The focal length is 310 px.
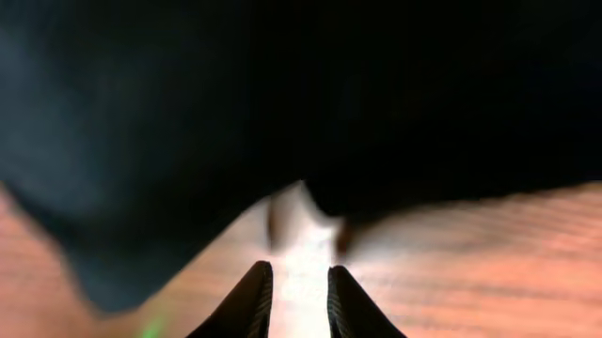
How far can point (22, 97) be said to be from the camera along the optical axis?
0.305ft

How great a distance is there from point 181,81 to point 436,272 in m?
0.09

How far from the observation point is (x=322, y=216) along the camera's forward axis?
91mm

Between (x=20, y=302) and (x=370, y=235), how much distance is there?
0.602 ft

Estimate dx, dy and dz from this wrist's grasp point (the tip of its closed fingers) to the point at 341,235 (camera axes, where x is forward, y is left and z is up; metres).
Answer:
(-0.003, -0.013, 0.014)

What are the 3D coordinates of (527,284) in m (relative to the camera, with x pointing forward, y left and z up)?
(0.090, -0.067, -0.034)

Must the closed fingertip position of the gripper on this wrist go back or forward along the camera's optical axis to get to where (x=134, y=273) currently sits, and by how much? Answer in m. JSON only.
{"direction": "forward", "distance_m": 0.026}

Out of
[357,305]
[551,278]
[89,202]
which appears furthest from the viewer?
[89,202]

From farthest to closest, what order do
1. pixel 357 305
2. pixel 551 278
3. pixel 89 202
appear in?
1. pixel 89 202
2. pixel 551 278
3. pixel 357 305

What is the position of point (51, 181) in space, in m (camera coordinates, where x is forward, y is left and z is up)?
(0.107, 0.089, -0.004)

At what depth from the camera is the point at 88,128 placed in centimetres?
9.4

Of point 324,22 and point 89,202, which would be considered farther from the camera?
point 89,202

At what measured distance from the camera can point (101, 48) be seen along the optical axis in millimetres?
80

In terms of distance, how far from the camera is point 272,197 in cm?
9.2

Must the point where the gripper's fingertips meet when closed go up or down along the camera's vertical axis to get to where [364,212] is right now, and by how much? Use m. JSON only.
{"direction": "up", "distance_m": 0.022}

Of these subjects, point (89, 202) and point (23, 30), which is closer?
point (23, 30)

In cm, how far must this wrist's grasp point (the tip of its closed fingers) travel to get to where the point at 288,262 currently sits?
0.9

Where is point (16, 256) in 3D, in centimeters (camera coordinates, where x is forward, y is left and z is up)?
(13.3, 12.6, -3.8)

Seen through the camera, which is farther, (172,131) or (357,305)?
(172,131)

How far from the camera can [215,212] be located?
9.8cm

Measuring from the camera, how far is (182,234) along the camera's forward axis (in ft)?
0.35

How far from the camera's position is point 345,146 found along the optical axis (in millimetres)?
81

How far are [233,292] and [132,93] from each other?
61 mm

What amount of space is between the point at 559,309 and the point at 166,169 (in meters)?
0.13

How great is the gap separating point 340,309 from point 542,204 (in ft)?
0.18

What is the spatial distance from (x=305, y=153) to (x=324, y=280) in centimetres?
4.8

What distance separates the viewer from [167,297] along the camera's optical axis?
4.94 inches
